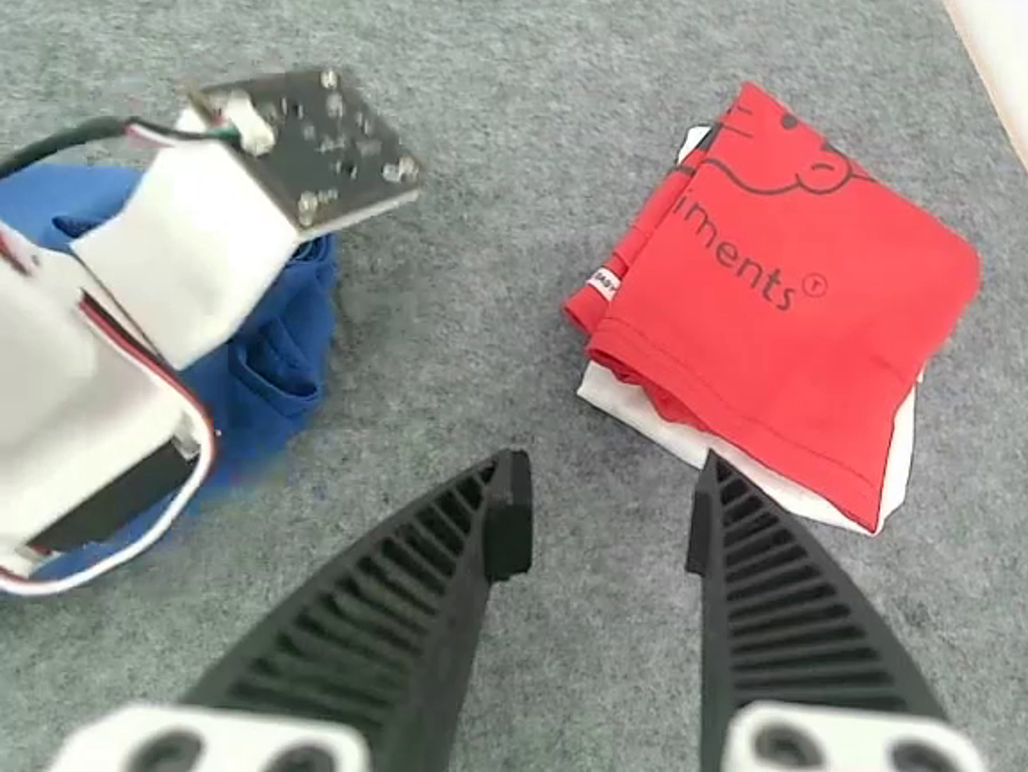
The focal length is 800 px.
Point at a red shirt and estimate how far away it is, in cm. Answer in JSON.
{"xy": [784, 298], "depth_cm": 37.0}
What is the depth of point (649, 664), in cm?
31.7
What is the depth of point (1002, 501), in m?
0.398
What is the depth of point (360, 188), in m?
0.168
